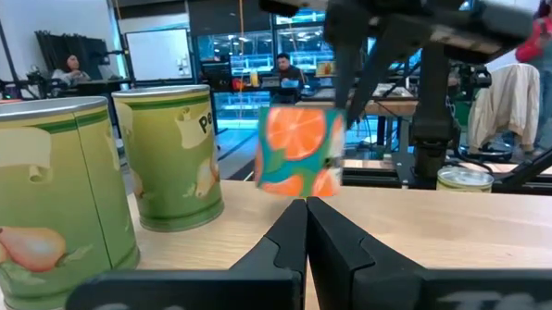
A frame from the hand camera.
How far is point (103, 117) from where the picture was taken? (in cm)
15.6 cm.
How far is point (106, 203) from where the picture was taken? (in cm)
15.8 cm.
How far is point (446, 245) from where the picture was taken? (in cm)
19.2 cm.
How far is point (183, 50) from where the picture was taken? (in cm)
442.9 cm.
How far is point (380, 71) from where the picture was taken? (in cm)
17.9 cm.
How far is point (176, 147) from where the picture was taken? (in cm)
20.2 cm.
